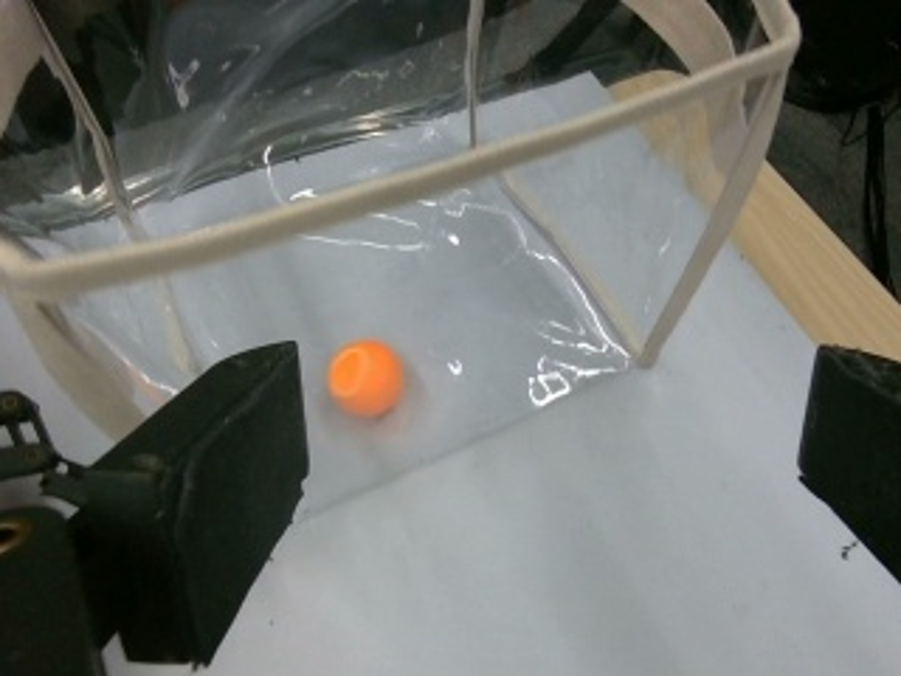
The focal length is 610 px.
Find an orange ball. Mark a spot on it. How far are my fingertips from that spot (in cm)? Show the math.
Where the fingertips would meet: at (551, 373), depth ≈ 11.2 cm
Orange ball: at (364, 364), depth ≈ 31.6 cm
Ahead = object depth - fingertip depth = 31.6 - 11.2 = 20.4 cm
Right of the fingertips ≈ -8.0 cm
Down from the fingertips ≈ 0.8 cm
Total distance = sqrt(ahead^2 + right^2 + down^2) = sqrt(20.4^2 + (-8.0)^2 + 0.8^2) = 21.9 cm
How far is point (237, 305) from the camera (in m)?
0.37
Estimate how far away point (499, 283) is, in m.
0.39
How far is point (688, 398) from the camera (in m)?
0.36
